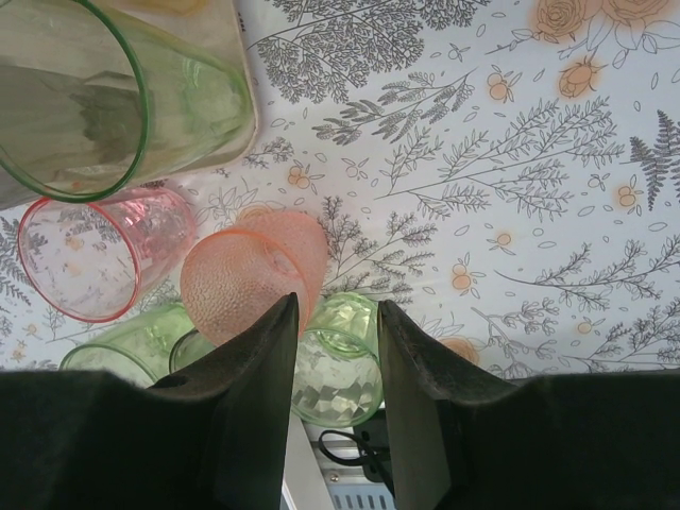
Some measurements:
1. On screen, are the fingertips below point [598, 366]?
no
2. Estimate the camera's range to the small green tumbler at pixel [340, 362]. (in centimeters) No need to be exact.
approximately 34 centimetres
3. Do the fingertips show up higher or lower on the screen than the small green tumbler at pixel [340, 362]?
higher
